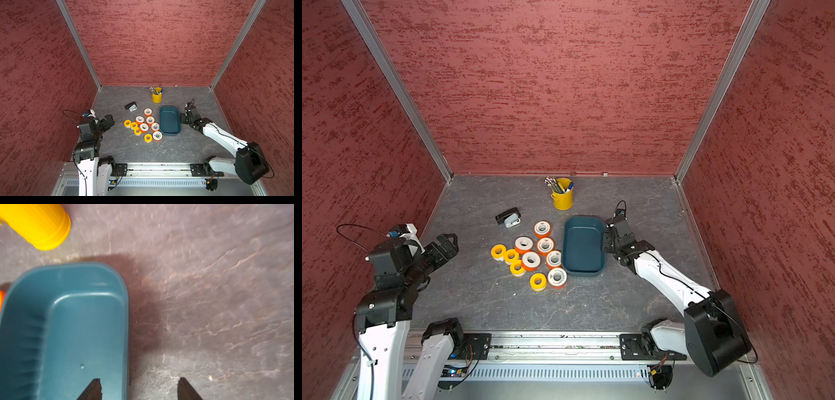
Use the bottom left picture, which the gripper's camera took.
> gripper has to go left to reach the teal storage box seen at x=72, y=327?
Yes
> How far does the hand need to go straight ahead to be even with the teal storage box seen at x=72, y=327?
Looks like 11.8 centimeters.
